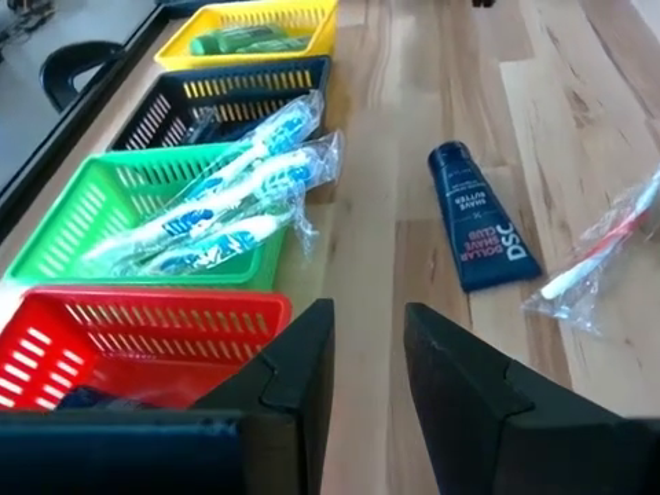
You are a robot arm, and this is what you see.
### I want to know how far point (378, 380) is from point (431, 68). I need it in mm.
313 mm

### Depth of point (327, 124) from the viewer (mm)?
390 mm

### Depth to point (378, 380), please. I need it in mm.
230 mm

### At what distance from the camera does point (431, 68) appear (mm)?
421 mm

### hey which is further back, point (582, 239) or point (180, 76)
Point (180, 76)

